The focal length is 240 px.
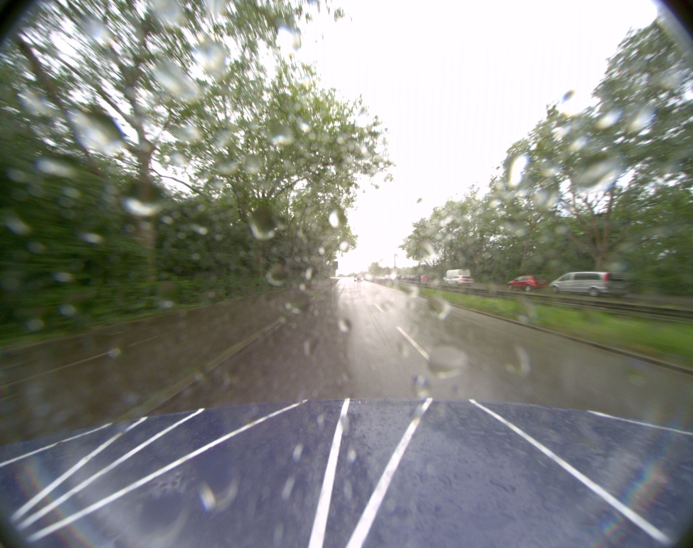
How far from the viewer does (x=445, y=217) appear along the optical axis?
44.2 metres

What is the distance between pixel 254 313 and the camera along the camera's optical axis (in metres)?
10.0

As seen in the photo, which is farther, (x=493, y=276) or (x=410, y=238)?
(x=410, y=238)

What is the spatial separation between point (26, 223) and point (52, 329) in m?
2.27

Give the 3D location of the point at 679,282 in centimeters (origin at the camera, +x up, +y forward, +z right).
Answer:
(-43, 1752, 2389)

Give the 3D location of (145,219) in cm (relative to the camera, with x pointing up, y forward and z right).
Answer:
(210, 896, -747)

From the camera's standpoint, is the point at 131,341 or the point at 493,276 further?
the point at 493,276

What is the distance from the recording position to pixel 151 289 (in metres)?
8.22

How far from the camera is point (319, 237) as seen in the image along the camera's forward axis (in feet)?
142

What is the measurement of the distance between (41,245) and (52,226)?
897 millimetres

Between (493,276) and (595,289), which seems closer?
(595,289)

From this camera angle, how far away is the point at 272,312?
10.5m

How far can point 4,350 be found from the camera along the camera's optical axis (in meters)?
4.64

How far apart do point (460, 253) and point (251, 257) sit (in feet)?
138

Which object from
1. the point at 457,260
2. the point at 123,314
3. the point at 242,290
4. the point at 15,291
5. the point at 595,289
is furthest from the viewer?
the point at 457,260

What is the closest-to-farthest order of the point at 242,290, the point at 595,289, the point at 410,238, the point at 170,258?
the point at 170,258
the point at 242,290
the point at 595,289
the point at 410,238

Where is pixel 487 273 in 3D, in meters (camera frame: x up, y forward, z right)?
(0.55, 40.26, 23.09)

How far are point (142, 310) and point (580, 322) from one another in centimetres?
1252

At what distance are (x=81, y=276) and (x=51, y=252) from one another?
1469 mm

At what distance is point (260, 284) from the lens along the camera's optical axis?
687 inches

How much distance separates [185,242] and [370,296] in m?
11.9

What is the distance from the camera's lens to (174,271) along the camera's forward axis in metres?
9.73

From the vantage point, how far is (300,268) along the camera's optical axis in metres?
34.4
